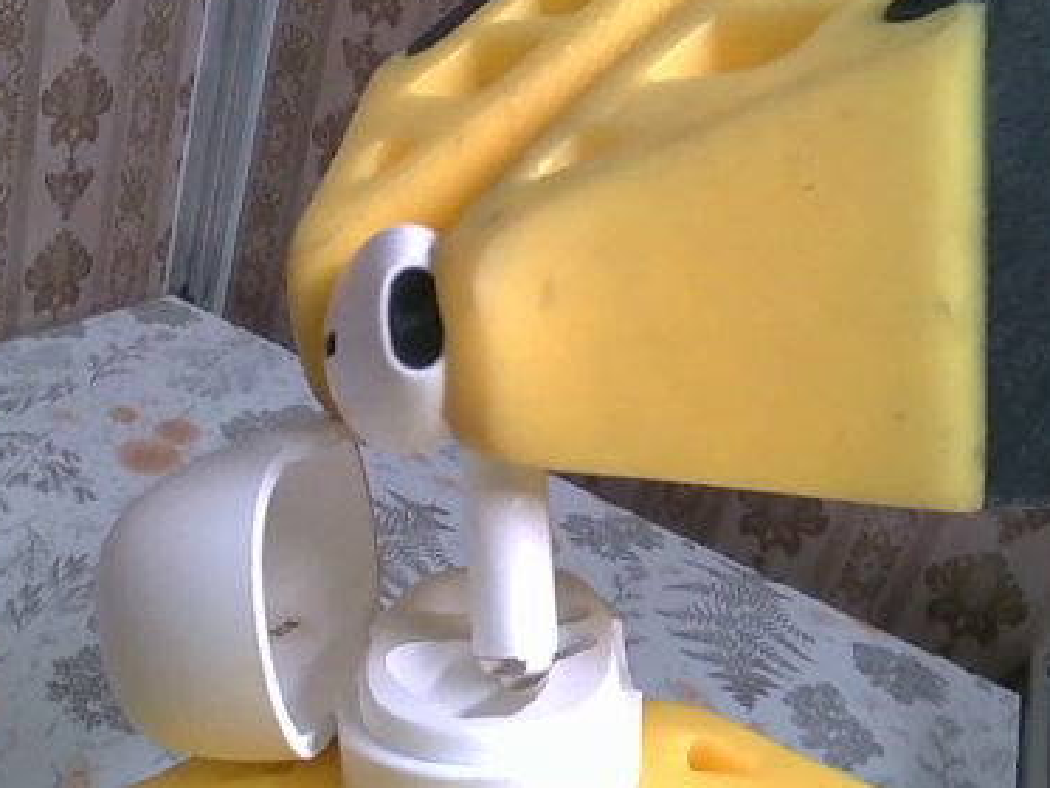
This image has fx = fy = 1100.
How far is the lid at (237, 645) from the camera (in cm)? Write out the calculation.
Real size ≈ 2.1 cm
Edge pixels: (237, 443), (237, 758)
Size in pixels = 758 - 443 = 315 px
Depth = focal length × real size / size in pixels = 1100 × 2.1 / 315 = 7.3 cm
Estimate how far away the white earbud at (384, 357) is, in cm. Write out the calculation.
Real size ≈ 1.5 cm
Edge pixels: (384, 232), (384, 448)
Size in pixels = 448 - 232 = 216 px
Depth = focal length × real size / size in pixels = 1100 × 1.5 / 216 = 7.6 cm
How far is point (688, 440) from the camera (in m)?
0.073
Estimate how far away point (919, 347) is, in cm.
7.0
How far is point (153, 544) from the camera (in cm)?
7.1
